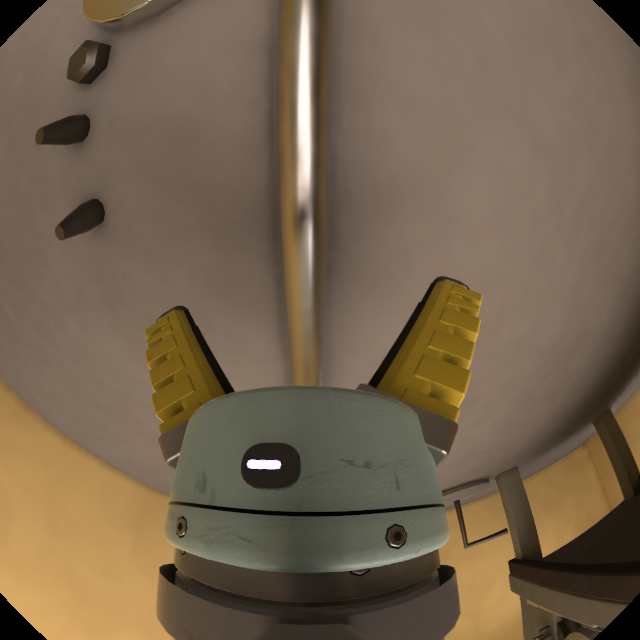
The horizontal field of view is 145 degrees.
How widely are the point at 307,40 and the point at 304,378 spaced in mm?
271

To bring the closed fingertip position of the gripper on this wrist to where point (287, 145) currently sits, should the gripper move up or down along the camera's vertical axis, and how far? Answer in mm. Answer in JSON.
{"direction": "up", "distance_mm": 98}

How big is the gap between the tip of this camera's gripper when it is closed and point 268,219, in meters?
0.104

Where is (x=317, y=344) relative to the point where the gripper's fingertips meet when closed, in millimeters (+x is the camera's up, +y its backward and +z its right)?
(-24, -104, 3)

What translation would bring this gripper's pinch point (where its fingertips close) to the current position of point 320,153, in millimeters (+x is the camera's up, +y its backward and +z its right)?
(95, -8, 6)

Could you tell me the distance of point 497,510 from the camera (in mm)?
1780

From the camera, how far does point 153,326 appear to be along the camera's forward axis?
9.8 cm

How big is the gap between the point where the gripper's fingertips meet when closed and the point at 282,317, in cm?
12.7

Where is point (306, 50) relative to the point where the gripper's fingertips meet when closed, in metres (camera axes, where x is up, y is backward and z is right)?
(0.145, 0.037, -0.002)

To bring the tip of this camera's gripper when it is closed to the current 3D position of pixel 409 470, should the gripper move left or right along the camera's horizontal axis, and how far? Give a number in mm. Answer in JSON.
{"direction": "right", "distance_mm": 21}

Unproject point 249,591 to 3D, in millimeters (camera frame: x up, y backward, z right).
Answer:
(-39, -20, -10)

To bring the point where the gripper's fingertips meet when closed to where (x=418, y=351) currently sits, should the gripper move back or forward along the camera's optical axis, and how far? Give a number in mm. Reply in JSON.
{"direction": "back", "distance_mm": 47}

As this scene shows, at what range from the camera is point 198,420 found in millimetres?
47

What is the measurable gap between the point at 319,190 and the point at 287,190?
0.019 meters

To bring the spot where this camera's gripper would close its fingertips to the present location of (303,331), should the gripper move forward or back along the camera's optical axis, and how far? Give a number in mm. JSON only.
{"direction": "forward", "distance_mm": 89}

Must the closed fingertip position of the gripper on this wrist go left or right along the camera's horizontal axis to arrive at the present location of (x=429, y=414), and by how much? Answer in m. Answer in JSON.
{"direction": "right", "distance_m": 0.031}

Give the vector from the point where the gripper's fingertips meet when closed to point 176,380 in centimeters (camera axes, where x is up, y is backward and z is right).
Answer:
(-2.2, 4.6, -4.1)

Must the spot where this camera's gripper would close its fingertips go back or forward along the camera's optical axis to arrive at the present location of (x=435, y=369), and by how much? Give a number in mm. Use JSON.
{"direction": "back", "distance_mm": 53}

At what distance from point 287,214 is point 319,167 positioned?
36 mm

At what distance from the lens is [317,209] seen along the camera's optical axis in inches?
5.83
